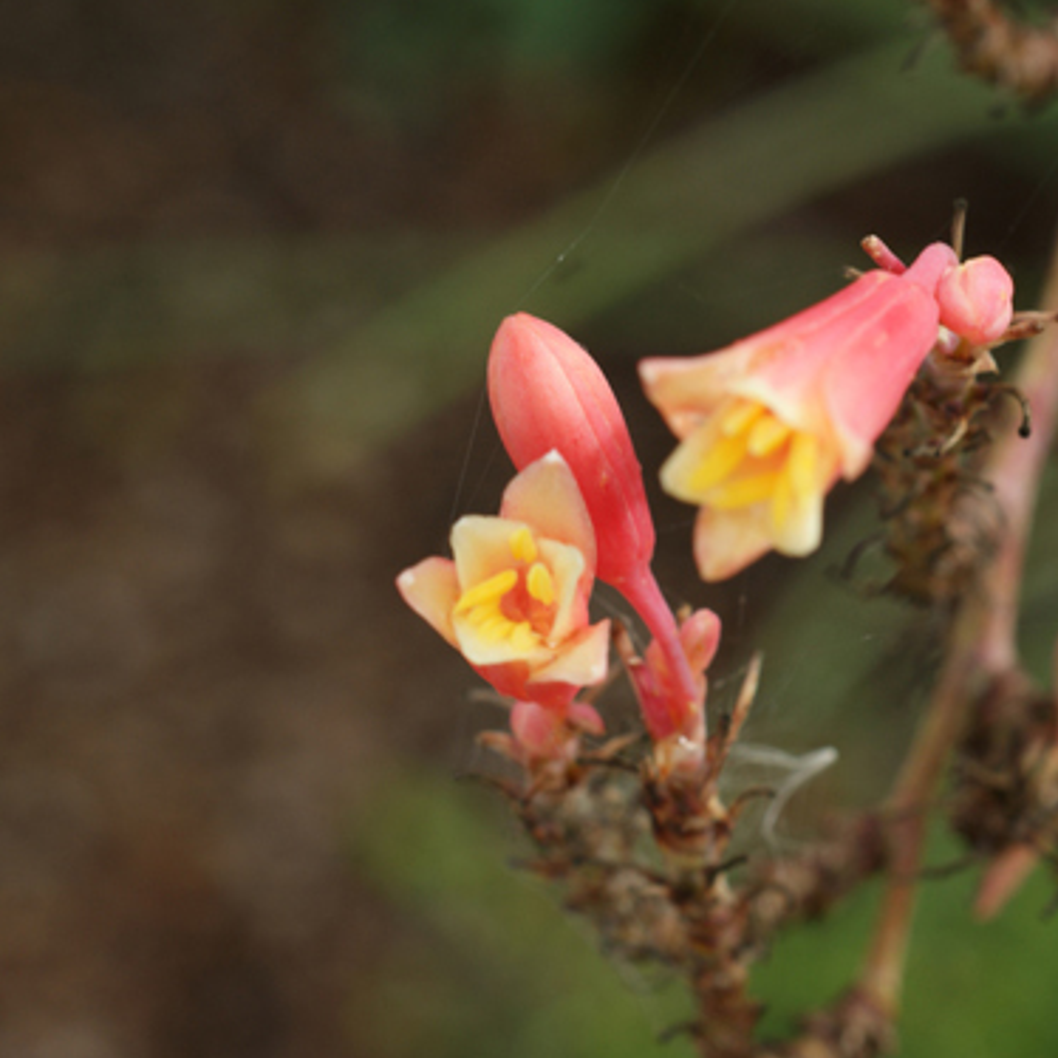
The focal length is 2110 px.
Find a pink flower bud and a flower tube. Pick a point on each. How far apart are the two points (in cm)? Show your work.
Pink flower bud: pixel (601, 465), depth: about 15.1 cm
Flower tube: pixel (790, 414), depth: about 13.1 cm
Gap in the image plane: about 1.4 cm
Depth gap = 15.1 - 13.1 = 2.0 cm
Distance = sqrt(gap in the image plane^2 + depth gap^2) = sqrt(1.4^2 + 2.0^2) = 2.4 cm
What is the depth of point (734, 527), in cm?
13.4
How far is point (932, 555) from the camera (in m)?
0.186
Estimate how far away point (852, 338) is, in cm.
13.6
